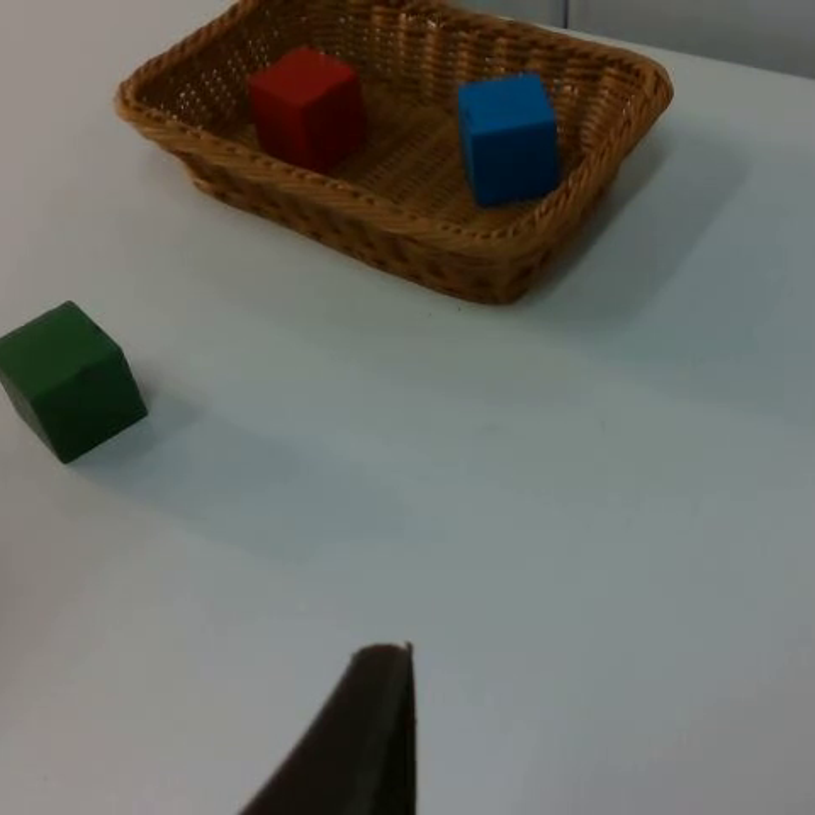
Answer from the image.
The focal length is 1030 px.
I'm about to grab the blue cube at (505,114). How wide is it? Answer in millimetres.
52

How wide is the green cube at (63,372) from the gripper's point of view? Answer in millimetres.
56

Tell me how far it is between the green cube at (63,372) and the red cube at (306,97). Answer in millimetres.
227

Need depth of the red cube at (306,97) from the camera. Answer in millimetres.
608

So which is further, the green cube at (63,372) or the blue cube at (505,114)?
blue cube

